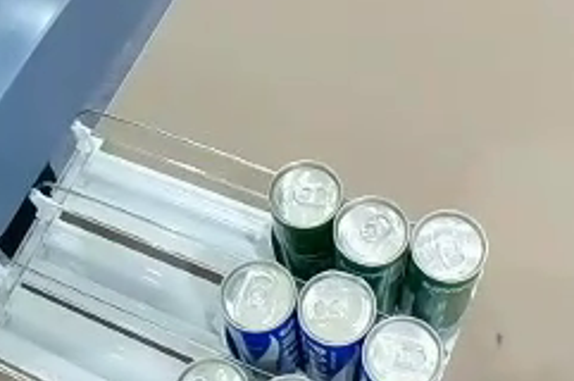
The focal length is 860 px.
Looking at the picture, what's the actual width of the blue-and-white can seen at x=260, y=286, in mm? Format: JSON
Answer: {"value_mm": 47}
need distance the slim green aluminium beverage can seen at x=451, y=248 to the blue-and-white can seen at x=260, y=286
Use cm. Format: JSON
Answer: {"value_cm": 13}
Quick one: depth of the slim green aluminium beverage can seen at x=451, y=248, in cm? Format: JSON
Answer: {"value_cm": 54}
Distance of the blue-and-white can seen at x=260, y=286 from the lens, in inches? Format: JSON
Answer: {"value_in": 22}
